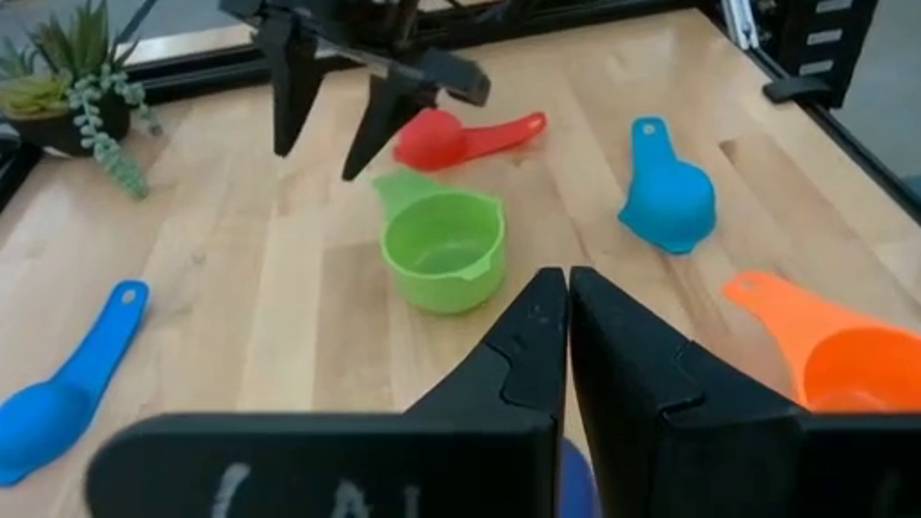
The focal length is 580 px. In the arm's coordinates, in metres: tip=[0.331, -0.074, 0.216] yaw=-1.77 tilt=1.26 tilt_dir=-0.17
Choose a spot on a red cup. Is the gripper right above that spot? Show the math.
Red cup: at (459, 142)
Where the gripper would land: below the image
Offset right in the image ~ -0.074 m
Offset up in the image ~ 0.351 m
Image right, in the arm's axes = (cos(yaw), sin(yaw)) = (cos(-1.77), sin(-1.77)) = (-0.198, -0.980)
Image up, in the arm's axes = (-sin(yaw), cos(yaw)) = (0.980, -0.198)
Move = offset right * image right + offset up * image up = -0.074 * (-0.198, -0.980) + 0.351 * (0.980, -0.198) = (0.359, 0.003) m
New position = tip + move = (0.331, -0.074) + (0.359, 0.003) = (0.690, -0.071) m
Distance to move = sqrt(0.359**2 + 0.003**2) = 0.359 m
Lined up (within 0.02 m)? 0.359 >= 0.02, so no
